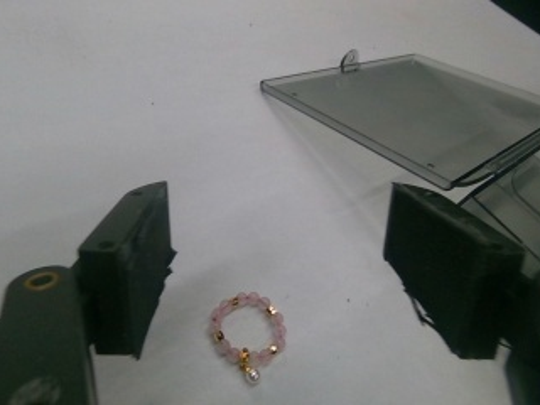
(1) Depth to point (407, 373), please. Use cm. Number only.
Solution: 15
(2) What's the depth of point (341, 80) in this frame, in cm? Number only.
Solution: 27
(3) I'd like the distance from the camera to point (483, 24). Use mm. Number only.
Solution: 484
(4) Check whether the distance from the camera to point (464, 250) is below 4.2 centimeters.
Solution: no
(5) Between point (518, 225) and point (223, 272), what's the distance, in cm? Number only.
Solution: 19
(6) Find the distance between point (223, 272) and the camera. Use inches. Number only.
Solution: 6
